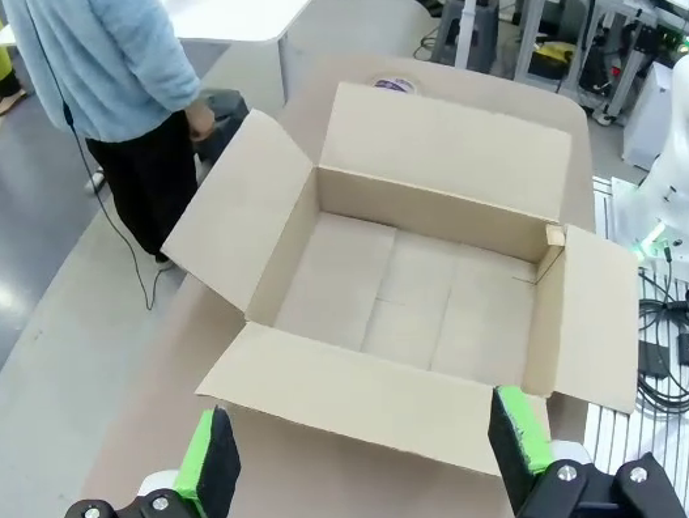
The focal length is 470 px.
Operator: What is the range offset of the spot at (160,160) behind the spot at (347,169)? Answer in a sentence.
Robot: It's 519 millimetres deeper.
Operator: Which is further into the scene, the spot at (672,245) or the spot at (493,177)? Answer in a sentence.
Robot: The spot at (672,245) is the more distant one.
Operator: i need the depth for the spot at (38,408)
Answer in a sentence.
Robot: I'd estimate 1392 millimetres.
Operator: The spot at (672,245) and the spot at (68,342): distance? Tell me briefly.
Robot: Around 1890 millimetres.
Operator: quick check: the spot at (103,229) or the spot at (68,342) closer to cam? Answer in a sentence.
Robot: The spot at (68,342) is in front.
Operator: Kindly provide the distance between the spot at (160,160) and the spot at (493,177). Tell me briefly.
Robot: Just about 895 millimetres.
Operator: Between the spot at (38,408) and the spot at (347,169), how far is it? Answer in a sentence.
Robot: My estimate is 1481 millimetres.
